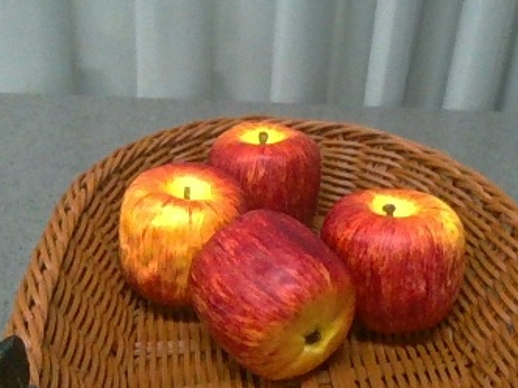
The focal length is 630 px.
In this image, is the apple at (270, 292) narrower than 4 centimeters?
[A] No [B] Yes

A

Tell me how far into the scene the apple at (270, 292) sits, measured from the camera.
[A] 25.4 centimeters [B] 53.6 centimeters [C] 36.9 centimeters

A

